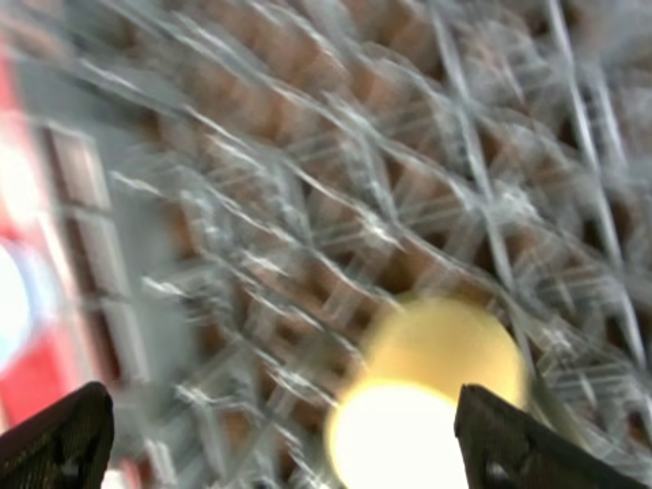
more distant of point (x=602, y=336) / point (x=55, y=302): point (x=55, y=302)
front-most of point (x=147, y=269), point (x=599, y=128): point (x=599, y=128)
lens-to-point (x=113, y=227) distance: 0.254 metres
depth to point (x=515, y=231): 0.257 metres
